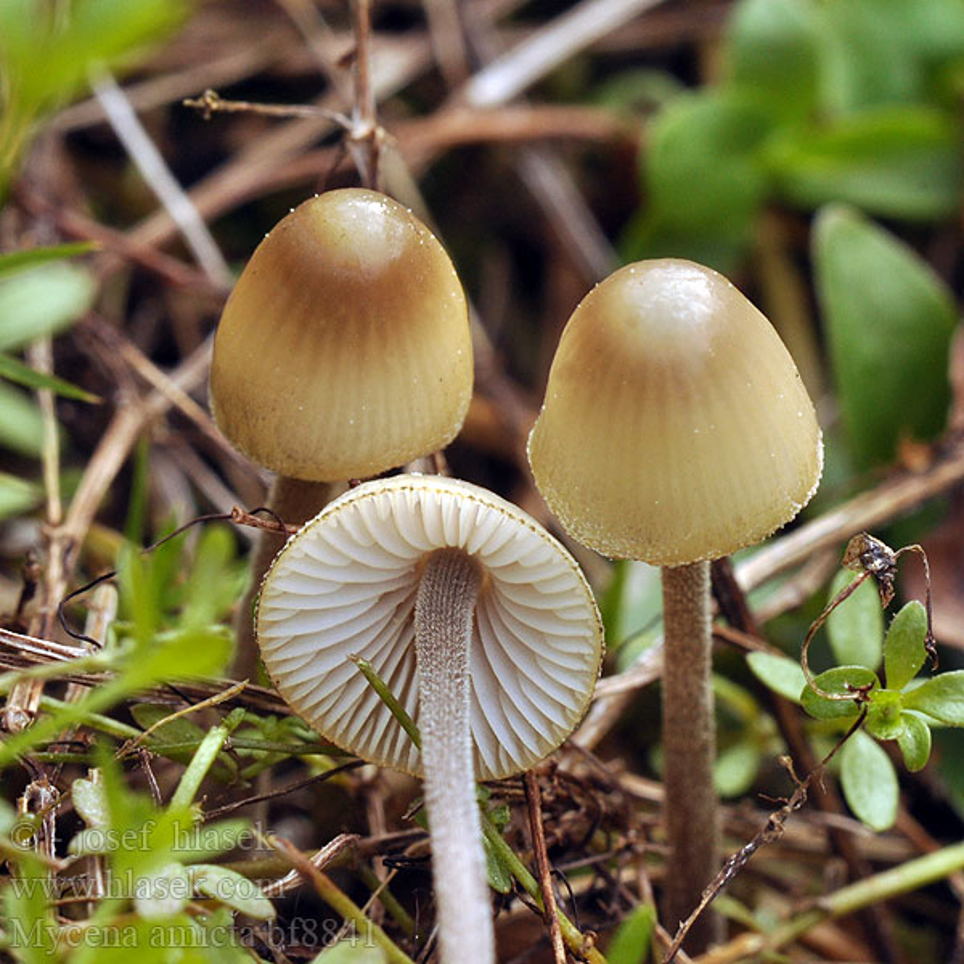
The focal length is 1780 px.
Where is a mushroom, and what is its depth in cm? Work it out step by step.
Pixel: (678, 481)
Edges: (664, 259), (698, 948)
Size in pixels = √((698 − 664)² + (948 − 259)²) = 690 px
True size ≈ 2.1 cm
Distance = focal length × true size ÷ size in pixels = 1780 × 2.1 ÷ 690 = 5.4 cm
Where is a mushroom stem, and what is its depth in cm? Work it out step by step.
Pixel: (688, 749)
Edges: (685, 566), (691, 951)
Size in pixels = √((691 − 685)² + (951 − 566)²) = 385 px
True size ≈ 1.4 cm
Distance = focal length × true size ÷ size in pixels = 1780 × 1.4 ÷ 385 = 6.5 cm
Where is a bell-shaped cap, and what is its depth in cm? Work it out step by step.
Pixel: (376, 620)
Edges: (264, 582), (598, 662)
Size in pixels = √((598 − 264)² + (662 − 582)²) = 343 px
True size ≈ 1.2 cm
Distance = focal length × true size ÷ size in pixels = 1780 × 1.2 ÷ 343 = 6.2 cm
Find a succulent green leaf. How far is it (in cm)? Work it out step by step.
Pixel: (882, 333)
Edges: (857, 214), (892, 458)
Size in pixels = √((892 − 857)² + (458 − 214)²) = 246 px
True size ≈ 1.2 cm
Distance = focal length × true size ÷ size in pixels = 1780 × 1.2 ÷ 246 = 8.7 cm
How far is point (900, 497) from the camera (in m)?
0.081
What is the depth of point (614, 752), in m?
0.079
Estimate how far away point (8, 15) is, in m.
0.044
